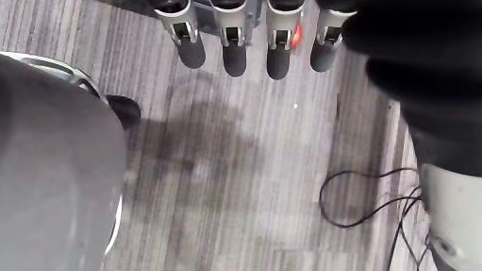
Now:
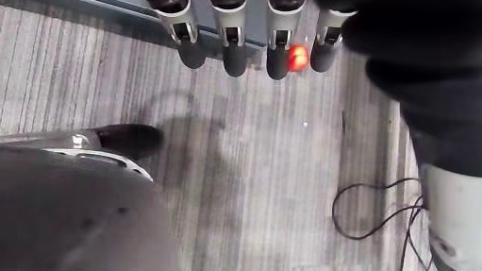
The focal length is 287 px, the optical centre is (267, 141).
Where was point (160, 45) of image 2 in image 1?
[142, 15]
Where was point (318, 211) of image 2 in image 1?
[304, 196]
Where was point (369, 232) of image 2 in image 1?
[358, 221]
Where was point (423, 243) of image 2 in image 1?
[417, 236]
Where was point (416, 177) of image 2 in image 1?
[414, 168]
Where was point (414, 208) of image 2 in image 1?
[409, 199]
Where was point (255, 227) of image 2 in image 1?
[235, 207]
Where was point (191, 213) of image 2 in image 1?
[169, 190]
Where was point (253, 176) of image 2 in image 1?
[236, 156]
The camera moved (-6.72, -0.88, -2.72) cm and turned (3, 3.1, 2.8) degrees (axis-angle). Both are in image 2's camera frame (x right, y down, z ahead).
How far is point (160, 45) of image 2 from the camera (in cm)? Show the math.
Same point in image 1: (142, 15)
Lens distortion: small
With the camera's turn undone = (142, 15) rotated by (-3, -3.1, -2.8) degrees = (120, 36)
Disparity in x = 120 − 160 = -40 px
Pixels from centre = 120 − 267 = -147 px
Depth = (focal length × move right − pixels from centre × move ahead) / disparity = (287 × (-6.72) − (-147) × (-2.72)) / (-40) = (-1928.64 − 399.84) / (-40) = -2328.48 / (-40) = 58.2 cm
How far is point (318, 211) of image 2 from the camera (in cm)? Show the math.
Same point in image 1: (304, 196)
Lens distortion: small
With the camera's turn undone = (304, 196) rotated by (-3, -3.1, -2.8) degrees = (292, 210)
Disparity in x = 292 − 318 = -26 px
Pixels from centre = 292 − 267 = 25 px
Depth = (focal length × move right − pixels from centre × move ahead) / disparity = (287 × (-6.72) − 25 × (-2.72)) / (-26) = (-1928.64 − (-68)) / (-26) = -1860.64 / (-26) = 71.6 cm
